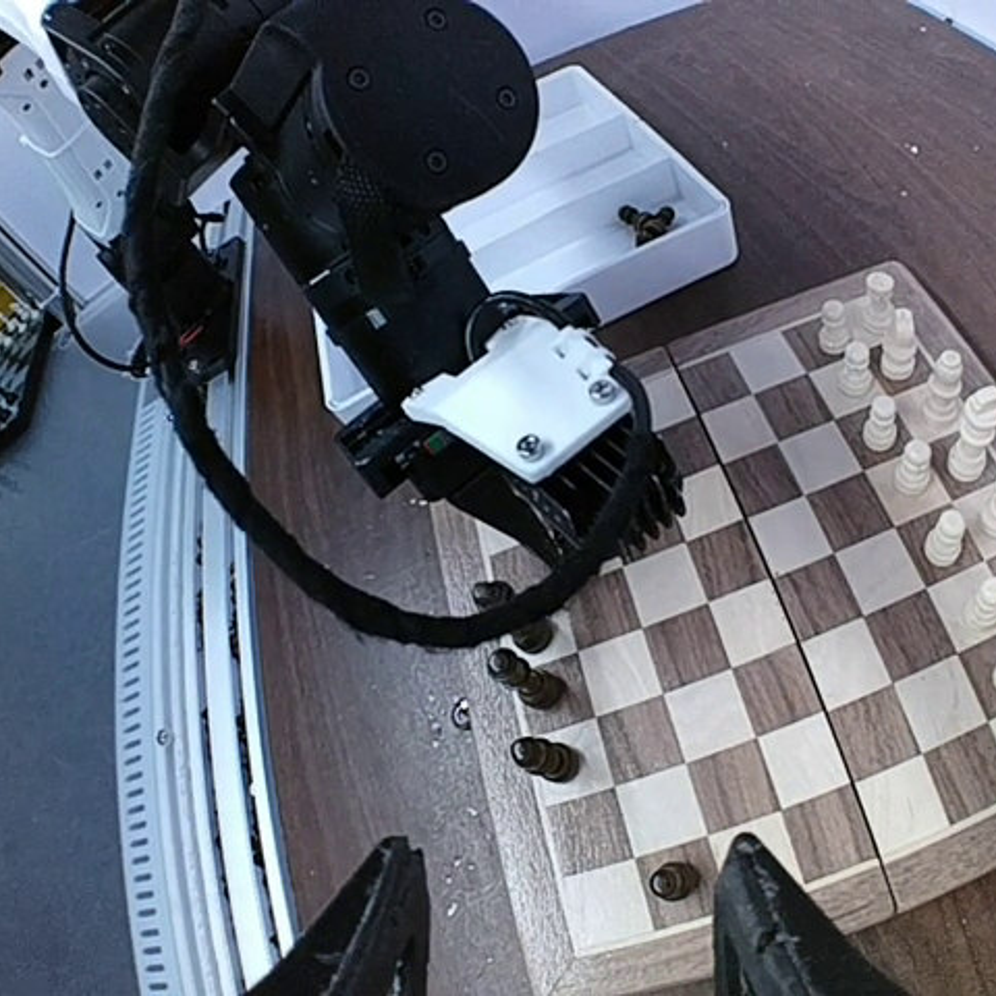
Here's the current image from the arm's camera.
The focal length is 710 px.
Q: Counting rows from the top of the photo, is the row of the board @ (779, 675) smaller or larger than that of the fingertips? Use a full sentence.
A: The row number is smaller for the board @ (779, 675).
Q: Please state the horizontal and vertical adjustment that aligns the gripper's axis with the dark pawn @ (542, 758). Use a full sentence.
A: The gripper should go 7 millimeters to the left and 101 millimeters down.
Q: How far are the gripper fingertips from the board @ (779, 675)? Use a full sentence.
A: The gap between the jaw tips and the board @ (779, 675) is about 193 millimeters.
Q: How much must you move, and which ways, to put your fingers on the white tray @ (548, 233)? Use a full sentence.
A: Along the gripper's own axes, the white tray is offset from the fingertips by 8 millimeters to the left, 65 millimeters up and 420 millimeters forward.
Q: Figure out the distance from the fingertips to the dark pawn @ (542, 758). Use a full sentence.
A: The dark pawn @ (542, 758) is located 160 millimeters from the end effector's fingertips.
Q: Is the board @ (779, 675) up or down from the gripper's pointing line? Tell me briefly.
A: It's down in the gripper's frame.
